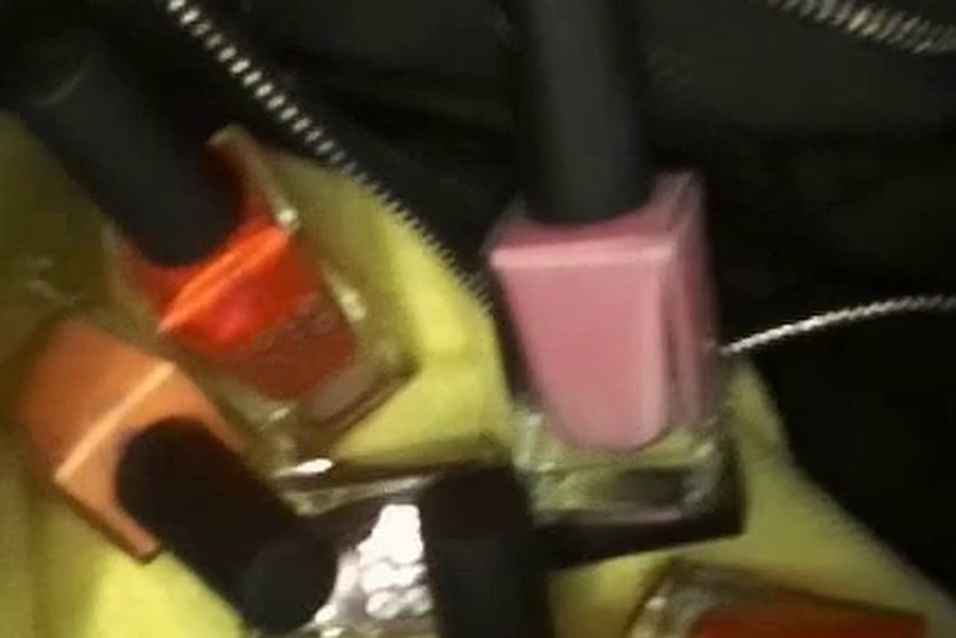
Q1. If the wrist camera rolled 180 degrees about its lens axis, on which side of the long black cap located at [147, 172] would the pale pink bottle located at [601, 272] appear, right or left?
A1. Left.

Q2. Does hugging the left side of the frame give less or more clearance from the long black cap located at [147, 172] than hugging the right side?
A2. Less.

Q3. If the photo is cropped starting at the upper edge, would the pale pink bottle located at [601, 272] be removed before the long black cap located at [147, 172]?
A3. No.

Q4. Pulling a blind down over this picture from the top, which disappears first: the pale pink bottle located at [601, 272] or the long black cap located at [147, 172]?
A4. The long black cap.

